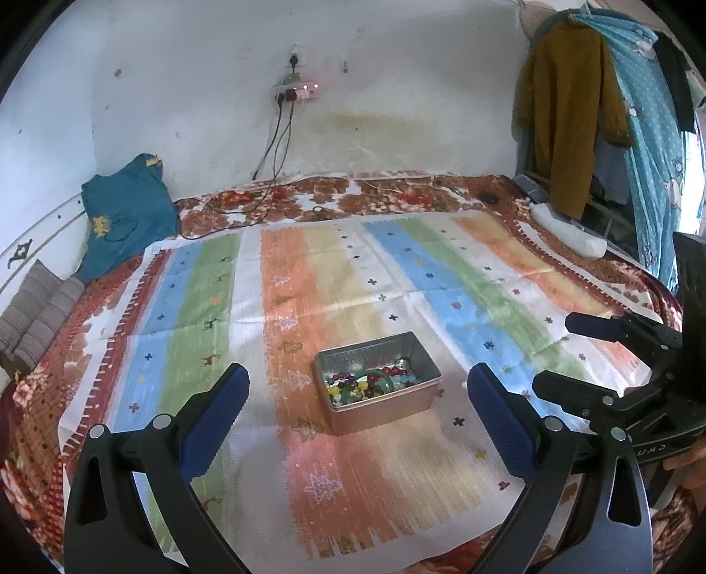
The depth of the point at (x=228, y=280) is 0.57 m.
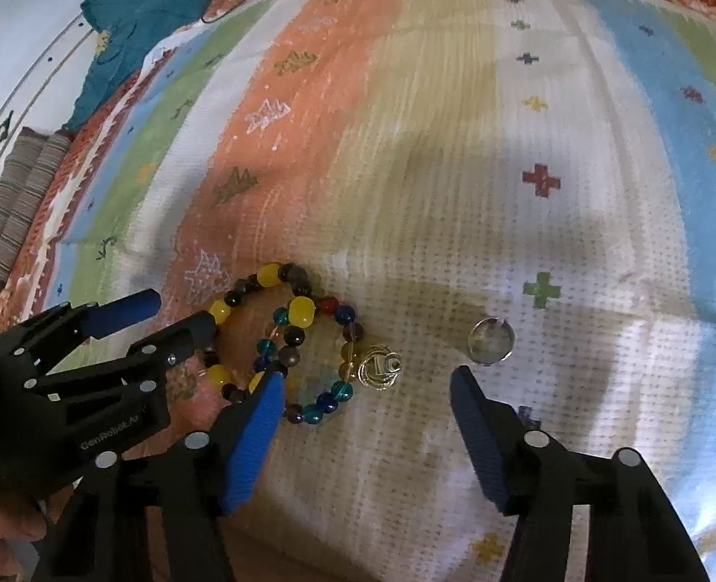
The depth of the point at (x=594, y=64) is 0.15 m.
